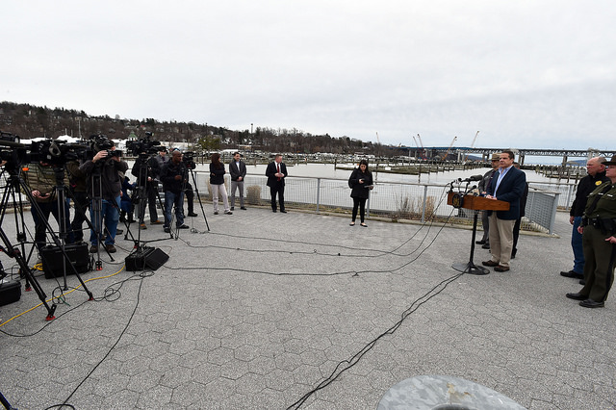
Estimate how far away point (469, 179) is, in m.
4.910
